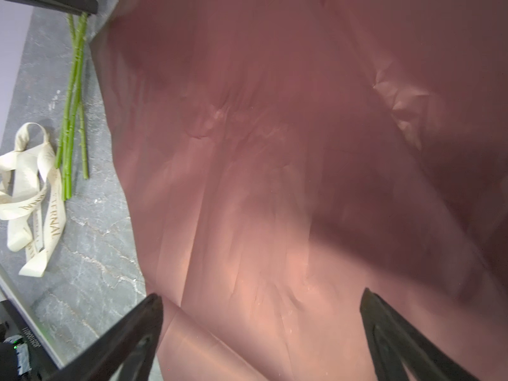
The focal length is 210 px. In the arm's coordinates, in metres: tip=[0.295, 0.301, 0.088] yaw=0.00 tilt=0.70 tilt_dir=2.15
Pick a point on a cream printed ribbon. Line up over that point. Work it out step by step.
Cream printed ribbon: at (26, 185)
Spot straight below the gripper: (299, 264)
Error right in the image ≈ -0.400 m
Error up in the image ≈ 0.072 m
Image right, in the arm's axes = (cos(yaw), sin(yaw)) = (cos(0.00), sin(0.00)) = (1.000, 0.000)
Image up, in the arm's axes = (-sin(yaw), cos(yaw)) = (0.000, 1.000)
Move = error right × image right + error up × image up = -0.400 × (1.000, 0.000) + 0.072 × (0.000, 1.000) = (-0.400, 0.072) m
New position = tip + move = (0.295, 0.301) + (-0.400, 0.072) = (-0.105, 0.373) m
Length of the move = √((-0.400)² + 0.072²) = 0.406 m
Lined up before moving (within 0.02 m)? 0.406 ≥ 0.02, so no
